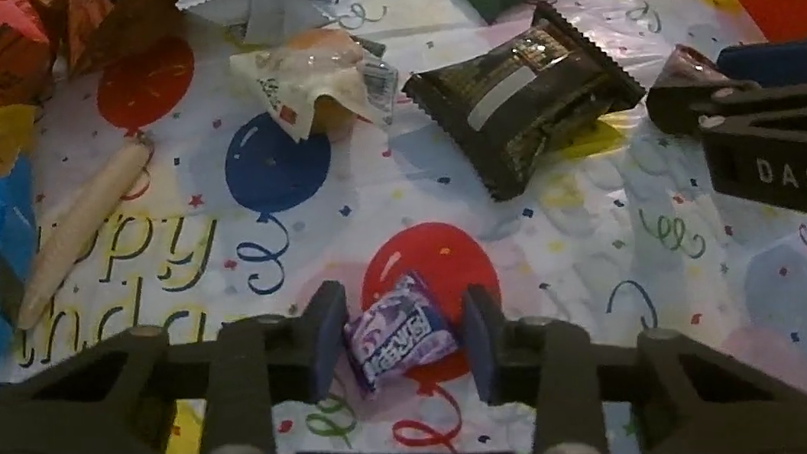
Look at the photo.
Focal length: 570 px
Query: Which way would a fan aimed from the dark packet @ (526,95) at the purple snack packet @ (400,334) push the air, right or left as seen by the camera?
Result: Left.
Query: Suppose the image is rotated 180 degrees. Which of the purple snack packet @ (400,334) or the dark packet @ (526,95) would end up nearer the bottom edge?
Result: The dark packet.
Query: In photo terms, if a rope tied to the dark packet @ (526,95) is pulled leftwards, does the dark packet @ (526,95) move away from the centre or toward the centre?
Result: Toward the centre.
